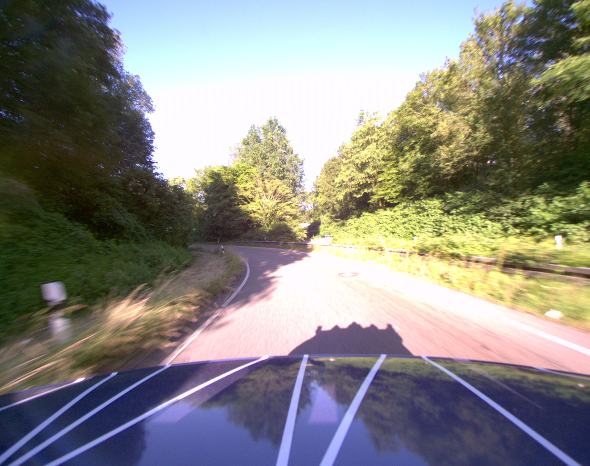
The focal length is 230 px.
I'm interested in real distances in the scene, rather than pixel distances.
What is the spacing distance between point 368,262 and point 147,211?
16470mm

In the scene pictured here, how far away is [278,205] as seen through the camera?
43669mm

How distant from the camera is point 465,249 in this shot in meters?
6.35

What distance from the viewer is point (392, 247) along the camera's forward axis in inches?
370

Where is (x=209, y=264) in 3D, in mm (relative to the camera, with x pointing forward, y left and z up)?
(16868, 6105, -2263)

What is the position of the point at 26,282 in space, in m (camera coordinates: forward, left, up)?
(6.15, 6.79, -1.27)

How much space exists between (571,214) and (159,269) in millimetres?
22432

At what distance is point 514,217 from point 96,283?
81.4 feet

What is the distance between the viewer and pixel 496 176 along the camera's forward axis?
62.2 ft

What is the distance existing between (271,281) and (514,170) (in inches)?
963

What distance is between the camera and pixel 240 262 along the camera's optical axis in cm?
1070

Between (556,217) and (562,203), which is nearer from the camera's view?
(556,217)

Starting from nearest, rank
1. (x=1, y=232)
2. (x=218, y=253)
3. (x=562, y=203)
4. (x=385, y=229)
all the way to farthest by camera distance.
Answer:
(x=1, y=232) < (x=562, y=203) < (x=218, y=253) < (x=385, y=229)

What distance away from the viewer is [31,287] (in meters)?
5.55

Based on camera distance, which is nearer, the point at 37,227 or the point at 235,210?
the point at 37,227

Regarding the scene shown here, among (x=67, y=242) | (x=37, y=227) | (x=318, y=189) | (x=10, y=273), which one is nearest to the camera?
(x=10, y=273)

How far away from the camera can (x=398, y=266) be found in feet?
29.7

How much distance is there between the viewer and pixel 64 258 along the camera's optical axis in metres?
7.25

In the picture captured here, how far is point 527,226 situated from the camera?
15408 mm

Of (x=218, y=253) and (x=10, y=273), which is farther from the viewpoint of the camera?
(x=218, y=253)

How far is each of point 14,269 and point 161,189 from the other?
547 inches

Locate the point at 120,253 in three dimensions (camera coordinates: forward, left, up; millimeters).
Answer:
(8636, 6286, -763)

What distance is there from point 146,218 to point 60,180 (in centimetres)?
604
